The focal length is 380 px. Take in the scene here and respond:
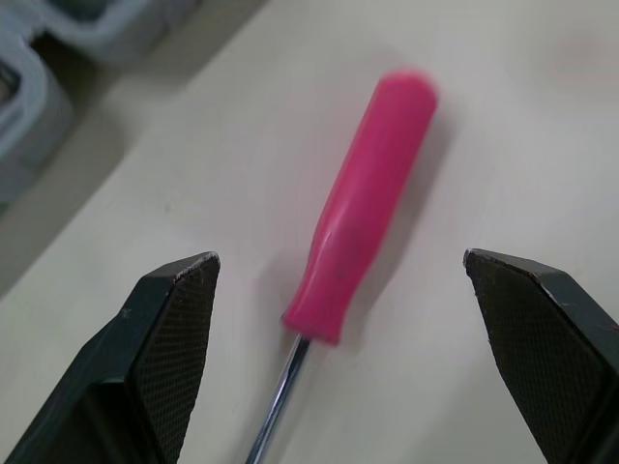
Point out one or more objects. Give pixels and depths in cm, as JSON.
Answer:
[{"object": "pink-handled screwdriver", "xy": [367, 204], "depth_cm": 10.5}]

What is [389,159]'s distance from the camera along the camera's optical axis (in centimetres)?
10.9

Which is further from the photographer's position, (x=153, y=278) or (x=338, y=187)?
(x=338, y=187)

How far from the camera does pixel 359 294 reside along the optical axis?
11.8 cm

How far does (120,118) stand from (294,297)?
0.257ft

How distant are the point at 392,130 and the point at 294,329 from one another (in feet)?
0.21

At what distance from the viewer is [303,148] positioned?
0.12 metres

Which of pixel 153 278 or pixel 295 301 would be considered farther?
pixel 295 301

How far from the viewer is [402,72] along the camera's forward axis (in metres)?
0.13

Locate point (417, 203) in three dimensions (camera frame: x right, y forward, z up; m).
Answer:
(0.035, 0.123, 0.009)

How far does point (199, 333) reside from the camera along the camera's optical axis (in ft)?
0.28

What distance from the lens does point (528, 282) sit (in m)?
0.07

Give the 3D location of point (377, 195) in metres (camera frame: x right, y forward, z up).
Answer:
(0.019, 0.106, 0.010)

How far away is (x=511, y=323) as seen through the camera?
80 millimetres

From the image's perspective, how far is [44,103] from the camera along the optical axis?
10.9 cm

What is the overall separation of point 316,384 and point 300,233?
4.6 centimetres

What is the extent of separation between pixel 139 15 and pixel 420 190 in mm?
103
